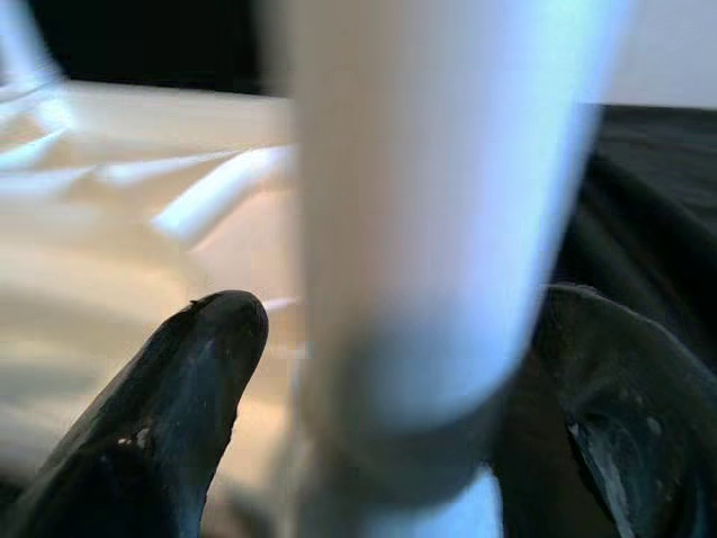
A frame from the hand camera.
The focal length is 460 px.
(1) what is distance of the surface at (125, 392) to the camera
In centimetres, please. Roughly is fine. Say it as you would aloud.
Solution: six centimetres
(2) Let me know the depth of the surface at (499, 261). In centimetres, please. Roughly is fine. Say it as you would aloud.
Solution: seven centimetres
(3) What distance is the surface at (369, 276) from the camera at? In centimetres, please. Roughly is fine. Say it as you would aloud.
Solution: seven centimetres
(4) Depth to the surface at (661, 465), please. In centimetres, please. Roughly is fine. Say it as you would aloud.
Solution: six centimetres
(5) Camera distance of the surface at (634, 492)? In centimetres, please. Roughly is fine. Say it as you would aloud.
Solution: seven centimetres
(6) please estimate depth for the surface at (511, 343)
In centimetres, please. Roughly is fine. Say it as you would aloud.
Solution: eight centimetres
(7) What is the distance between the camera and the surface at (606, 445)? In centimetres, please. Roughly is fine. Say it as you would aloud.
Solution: seven centimetres
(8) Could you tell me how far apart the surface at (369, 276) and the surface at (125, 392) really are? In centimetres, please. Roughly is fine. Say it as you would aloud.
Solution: four centimetres
